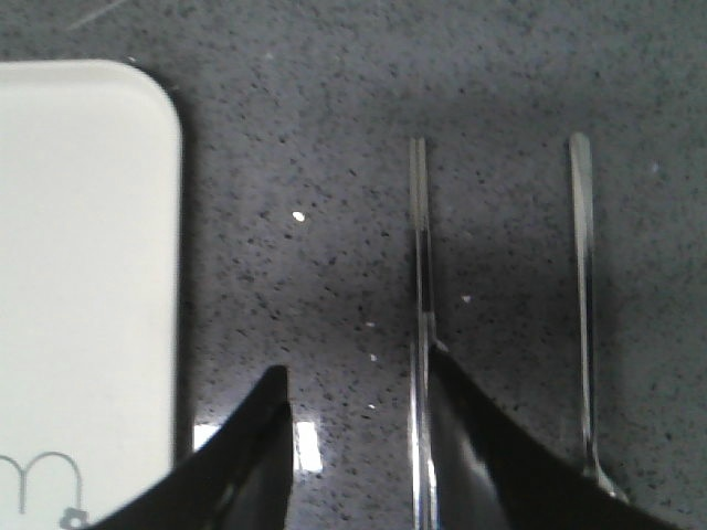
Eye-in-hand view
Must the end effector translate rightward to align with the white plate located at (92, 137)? No
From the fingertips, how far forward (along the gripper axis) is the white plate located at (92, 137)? 5.2 inches
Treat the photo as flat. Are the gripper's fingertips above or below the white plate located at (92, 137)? Below
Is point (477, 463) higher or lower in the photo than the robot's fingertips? Lower
